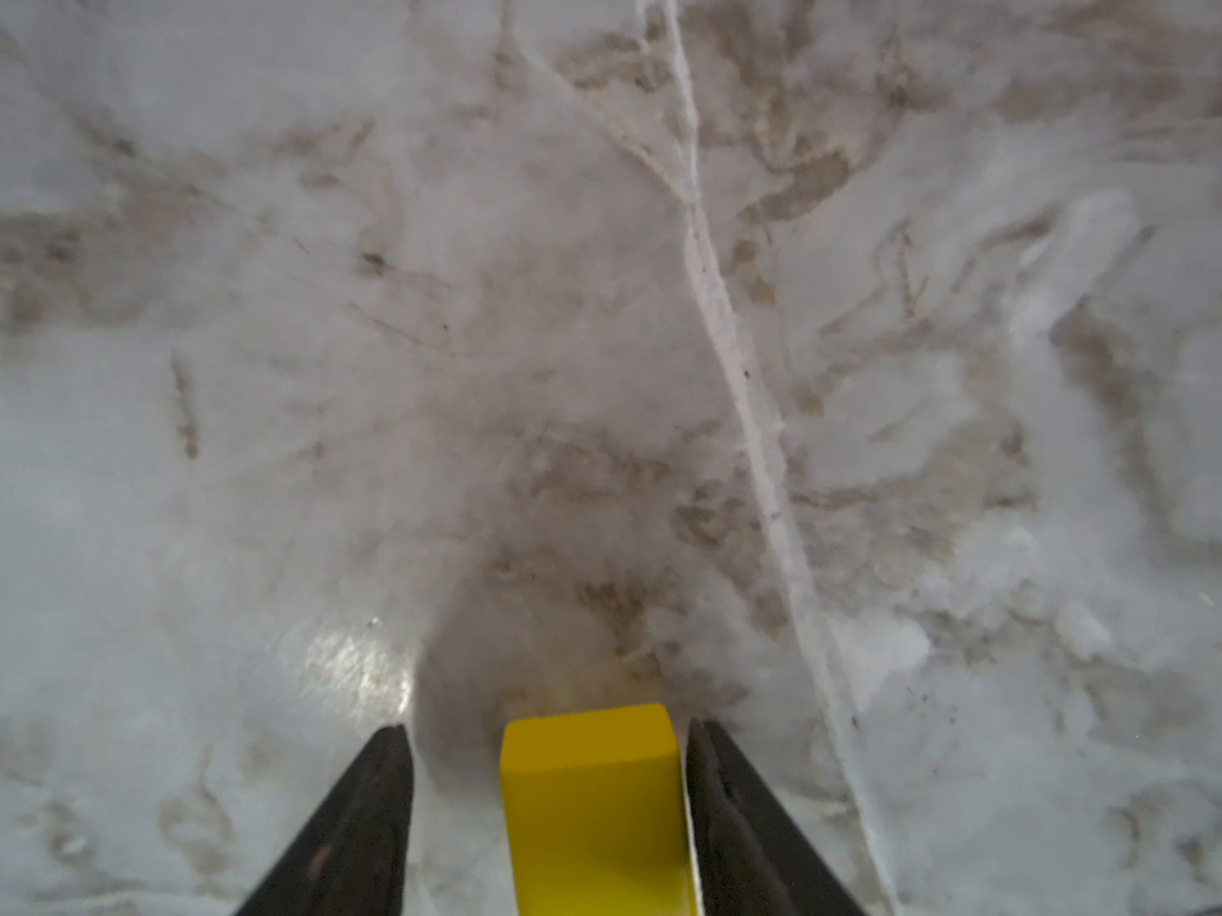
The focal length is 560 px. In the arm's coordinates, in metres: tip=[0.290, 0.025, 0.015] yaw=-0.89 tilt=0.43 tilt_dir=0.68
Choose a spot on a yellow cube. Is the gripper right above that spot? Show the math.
Yellow cube: pixel (594, 803)
Going straight down, the gripper lands at: (549, 768)
Offset right in the image ≈ 0.007 m
Offset up in the image ≈ -0.003 m
Image right, in the arm's axes = (cos(yaw), sin(yaw)) = (cos(-0.89), sin(-0.89)) = (0.629, -0.777)
Image up, in the arm's axes = (-sin(yaw), cos(yaw)) = (0.777, 0.629)
Move = offset right * image right + offset up * image up = 0.007 * (0.629, -0.777) + (-0.003) * (0.777, 0.629) = (0.002, -0.007) m
Target = tip + move = (0.290, 0.025) + (0.002, -0.007) = (0.292, 0.018) m
Length of the move = sqrt(0.002^2 + (-0.007)^2) = 0.007 m
Lined up (within 0.02 m)? 0.007 < 0.02, so yes
